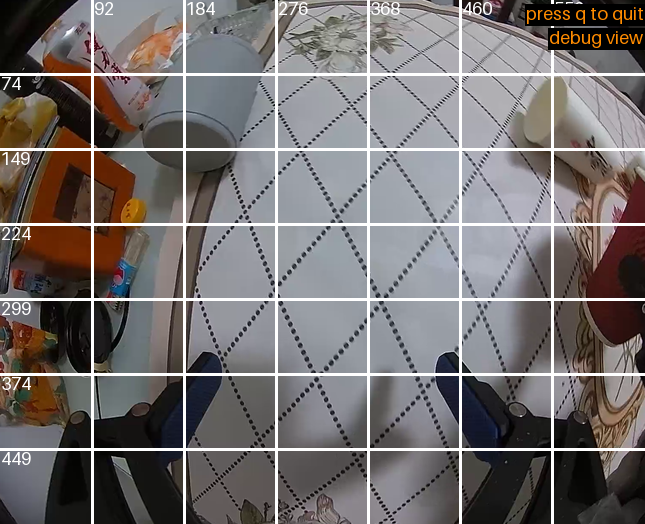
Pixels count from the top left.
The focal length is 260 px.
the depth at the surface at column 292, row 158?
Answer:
approximately 0.192 meters
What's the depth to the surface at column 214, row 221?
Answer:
approximately 0.190 meters
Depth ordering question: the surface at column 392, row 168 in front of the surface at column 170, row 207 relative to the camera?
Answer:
yep
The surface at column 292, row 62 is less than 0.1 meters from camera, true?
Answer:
nope
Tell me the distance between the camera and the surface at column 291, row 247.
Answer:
approximately 0.175 meters
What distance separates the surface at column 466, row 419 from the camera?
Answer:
approximately 0.072 meters
